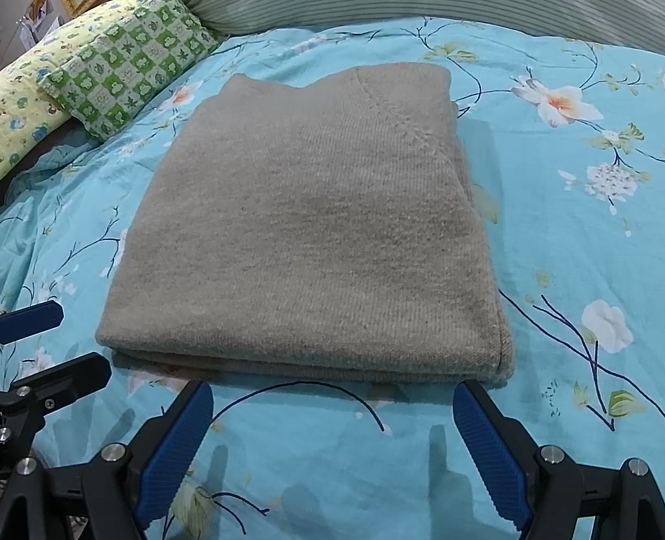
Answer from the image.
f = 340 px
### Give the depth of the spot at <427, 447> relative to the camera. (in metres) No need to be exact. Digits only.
0.12

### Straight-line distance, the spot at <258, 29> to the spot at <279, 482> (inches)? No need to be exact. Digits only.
28

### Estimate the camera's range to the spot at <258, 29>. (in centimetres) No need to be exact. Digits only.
54

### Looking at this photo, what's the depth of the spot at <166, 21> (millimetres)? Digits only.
486

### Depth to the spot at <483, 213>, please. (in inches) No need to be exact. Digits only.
8

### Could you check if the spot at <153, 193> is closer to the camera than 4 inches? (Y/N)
N

